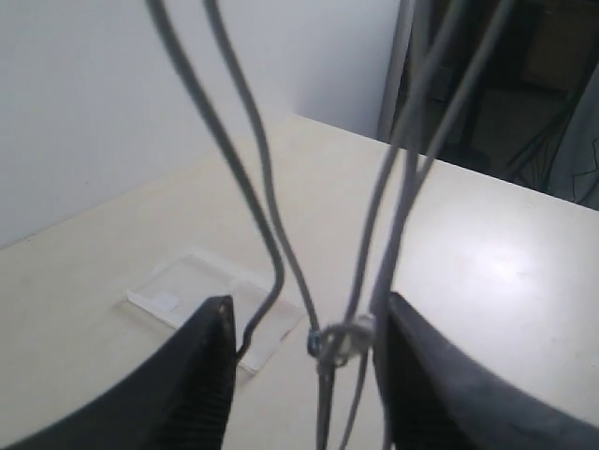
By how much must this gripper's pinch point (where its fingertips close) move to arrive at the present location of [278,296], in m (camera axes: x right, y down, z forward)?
(-0.025, 0.080, 0.438)

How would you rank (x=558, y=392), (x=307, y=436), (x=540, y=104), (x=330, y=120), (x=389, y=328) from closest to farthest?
(x=389, y=328) → (x=307, y=436) → (x=558, y=392) → (x=330, y=120) → (x=540, y=104)

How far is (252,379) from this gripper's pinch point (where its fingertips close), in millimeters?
379

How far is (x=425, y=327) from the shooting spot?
9.5cm

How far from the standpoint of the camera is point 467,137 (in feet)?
9.21

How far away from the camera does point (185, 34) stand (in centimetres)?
71.9

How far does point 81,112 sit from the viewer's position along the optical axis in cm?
63.1

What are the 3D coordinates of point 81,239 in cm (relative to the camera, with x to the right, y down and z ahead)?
(-29.6, 4.9, 63.6)

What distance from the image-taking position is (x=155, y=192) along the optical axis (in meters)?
0.76

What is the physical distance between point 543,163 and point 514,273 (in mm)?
1931

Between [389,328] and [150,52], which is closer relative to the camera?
[389,328]

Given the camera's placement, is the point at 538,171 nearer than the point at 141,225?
No

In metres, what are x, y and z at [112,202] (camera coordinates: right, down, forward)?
(-0.287, -0.001, 0.718)

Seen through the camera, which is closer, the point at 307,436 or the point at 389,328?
the point at 389,328

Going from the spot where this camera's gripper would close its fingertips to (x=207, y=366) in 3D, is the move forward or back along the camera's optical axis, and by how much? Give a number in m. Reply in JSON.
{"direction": "back", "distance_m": 0.030}

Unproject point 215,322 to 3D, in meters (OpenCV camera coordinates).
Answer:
(-0.018, 0.025, 0.099)

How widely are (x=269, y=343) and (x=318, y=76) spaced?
0.78m

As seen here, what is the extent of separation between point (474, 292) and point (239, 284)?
0.31 meters

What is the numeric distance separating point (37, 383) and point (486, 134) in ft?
10.20

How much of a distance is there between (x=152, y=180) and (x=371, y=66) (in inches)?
32.63

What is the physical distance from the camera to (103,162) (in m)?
0.69

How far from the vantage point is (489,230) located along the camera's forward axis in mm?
740

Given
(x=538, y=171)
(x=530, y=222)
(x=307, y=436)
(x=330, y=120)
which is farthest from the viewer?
(x=538, y=171)

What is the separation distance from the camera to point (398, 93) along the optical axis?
1561mm

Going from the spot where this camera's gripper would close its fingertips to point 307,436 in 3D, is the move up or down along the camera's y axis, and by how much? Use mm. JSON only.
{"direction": "down", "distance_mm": 178}

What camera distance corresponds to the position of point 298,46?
1.01 metres

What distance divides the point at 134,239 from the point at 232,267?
150 mm
